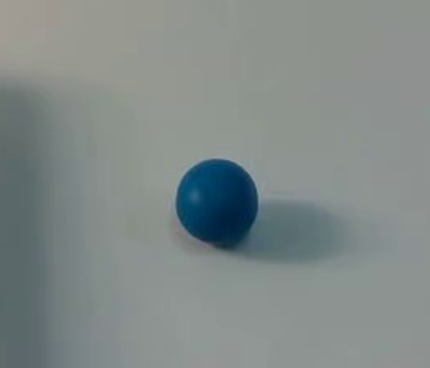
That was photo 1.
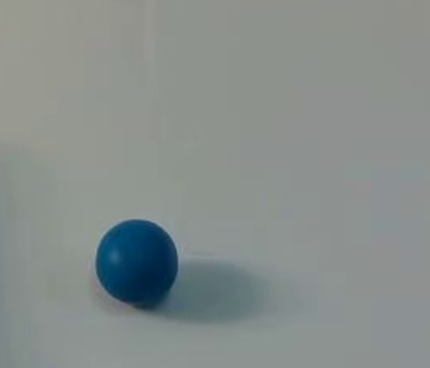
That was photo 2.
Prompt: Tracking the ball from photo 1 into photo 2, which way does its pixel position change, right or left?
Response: Left.

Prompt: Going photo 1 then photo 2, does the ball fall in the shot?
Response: Yes.

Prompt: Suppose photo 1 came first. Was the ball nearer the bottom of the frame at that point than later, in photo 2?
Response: No.

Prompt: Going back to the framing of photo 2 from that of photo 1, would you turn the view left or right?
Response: Right.

